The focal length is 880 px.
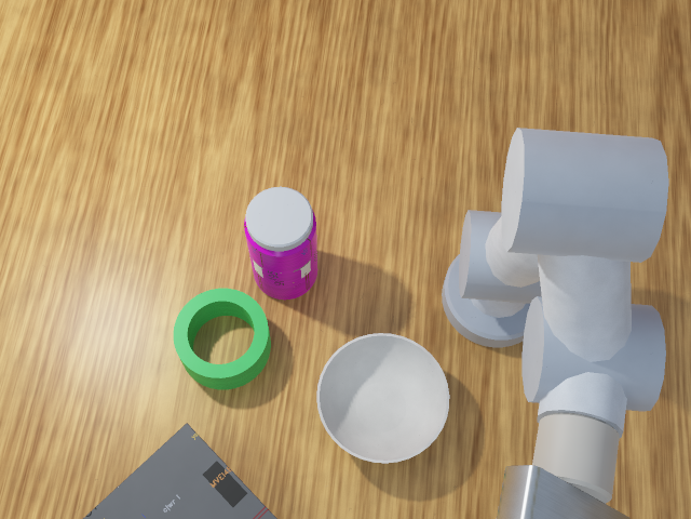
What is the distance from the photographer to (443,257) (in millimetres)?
1099

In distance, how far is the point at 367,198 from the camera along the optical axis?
1131mm

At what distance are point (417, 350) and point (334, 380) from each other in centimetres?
10.1

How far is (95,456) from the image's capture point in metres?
0.992

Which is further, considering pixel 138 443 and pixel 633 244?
pixel 138 443

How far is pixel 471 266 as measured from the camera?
3.013ft

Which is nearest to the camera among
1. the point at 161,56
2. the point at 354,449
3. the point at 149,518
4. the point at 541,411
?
the point at 541,411

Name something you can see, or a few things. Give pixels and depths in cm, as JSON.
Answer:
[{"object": "bowl", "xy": [382, 398], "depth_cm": 102.1}, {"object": "jar", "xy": [282, 242], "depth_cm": 93.5}]

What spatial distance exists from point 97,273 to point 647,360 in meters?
0.656

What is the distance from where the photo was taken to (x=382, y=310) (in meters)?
1.069

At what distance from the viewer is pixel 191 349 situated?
3.264 feet

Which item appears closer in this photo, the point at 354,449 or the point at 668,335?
the point at 354,449

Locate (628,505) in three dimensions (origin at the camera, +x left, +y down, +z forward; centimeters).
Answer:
(-31.5, 27.3, 98.0)

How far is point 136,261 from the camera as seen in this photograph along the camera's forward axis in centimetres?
109.0

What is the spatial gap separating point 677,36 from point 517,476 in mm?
797

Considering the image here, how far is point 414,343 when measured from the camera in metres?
0.999

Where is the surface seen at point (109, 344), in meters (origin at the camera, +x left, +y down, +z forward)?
(0.280, 0.101, 1.046)

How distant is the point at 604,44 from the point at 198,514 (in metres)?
0.829
